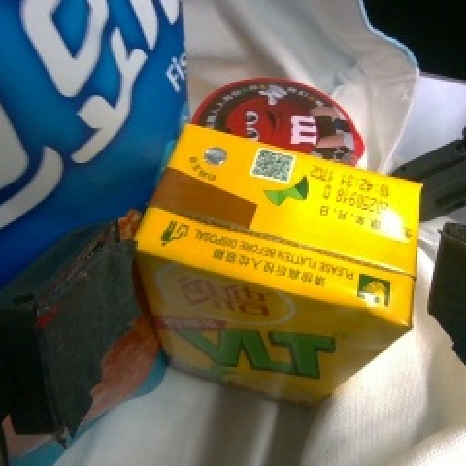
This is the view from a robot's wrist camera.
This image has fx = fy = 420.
* **width (the yellow carton) (mm):** 61
* **depth to the yellow carton (mm):** 96
